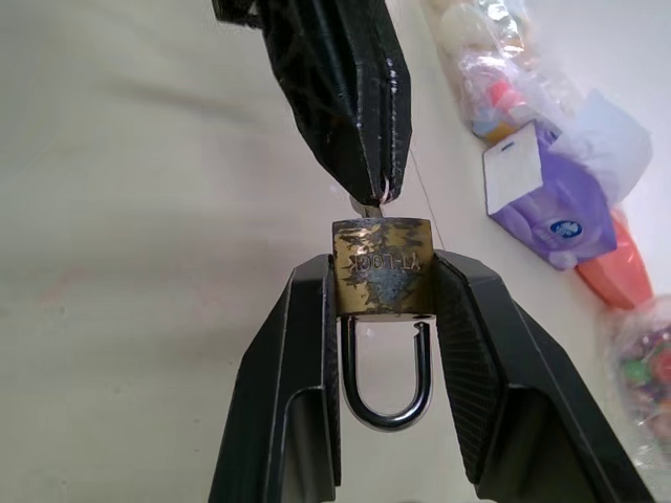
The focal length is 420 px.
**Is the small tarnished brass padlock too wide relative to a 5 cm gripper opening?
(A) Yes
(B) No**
(B)

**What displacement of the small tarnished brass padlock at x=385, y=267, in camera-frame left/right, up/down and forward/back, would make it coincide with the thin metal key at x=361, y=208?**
Left: 0.5 cm / up: 1.4 cm / forward: 1.0 cm.

